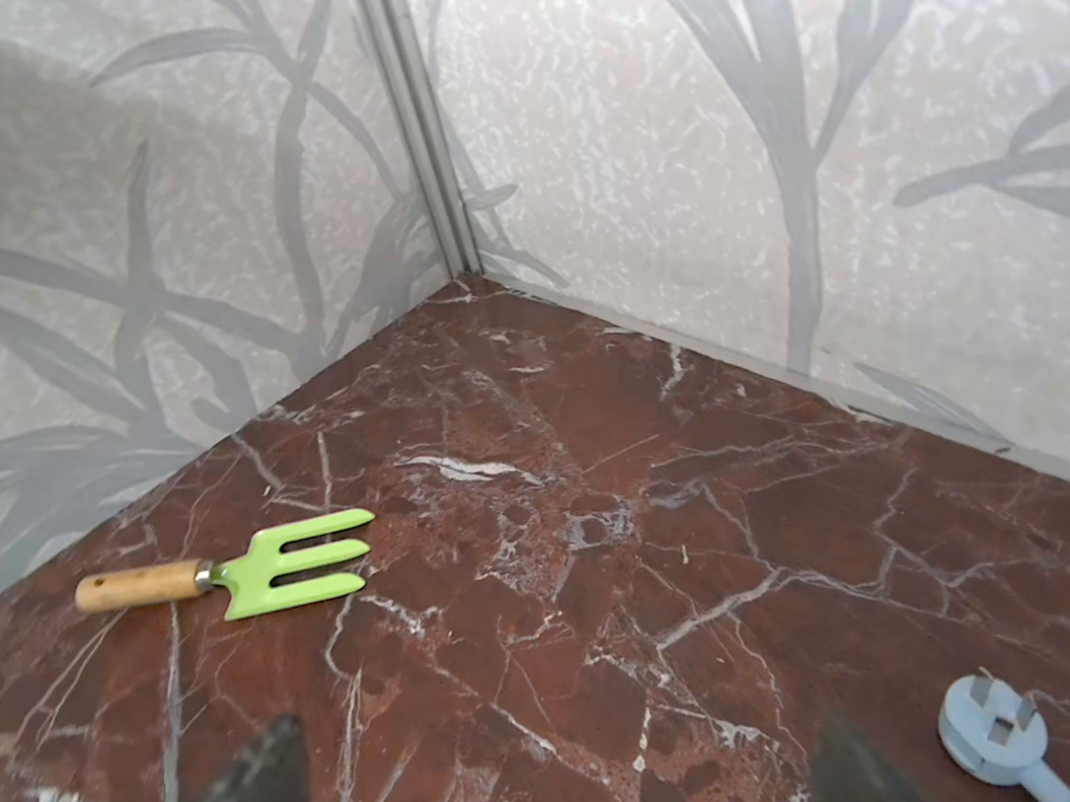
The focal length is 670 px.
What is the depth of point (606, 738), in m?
0.321
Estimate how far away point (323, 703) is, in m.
0.367
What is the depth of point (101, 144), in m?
0.503
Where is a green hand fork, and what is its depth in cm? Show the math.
Pixel: (165, 582)
Endpoints: (87, 612), (368, 547)
Apparent size = √((368 - 87)² + (612 - 547)²) = 288 px
Physical size ≈ 18.5 cm
Distance from the camera = focal length · physical size / apparent size = 670 · 18.5 / 288 = 43.0 cm
